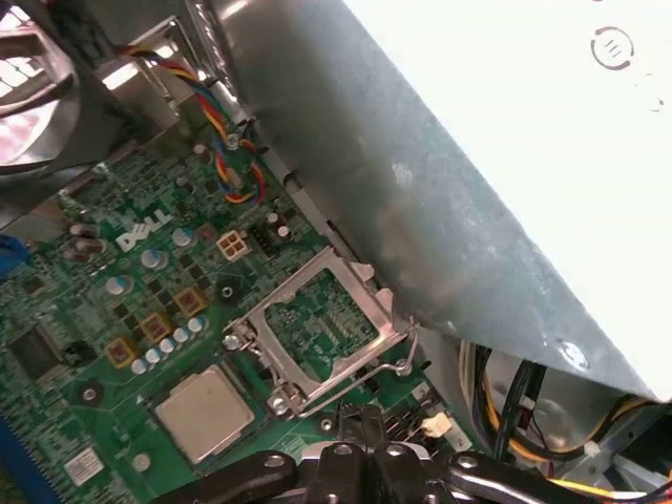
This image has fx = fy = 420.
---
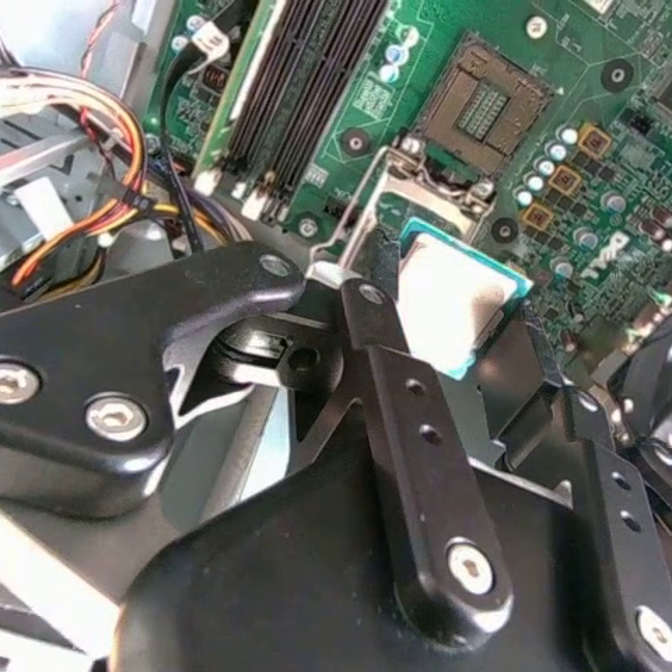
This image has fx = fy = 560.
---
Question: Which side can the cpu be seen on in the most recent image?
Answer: right

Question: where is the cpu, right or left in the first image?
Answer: left

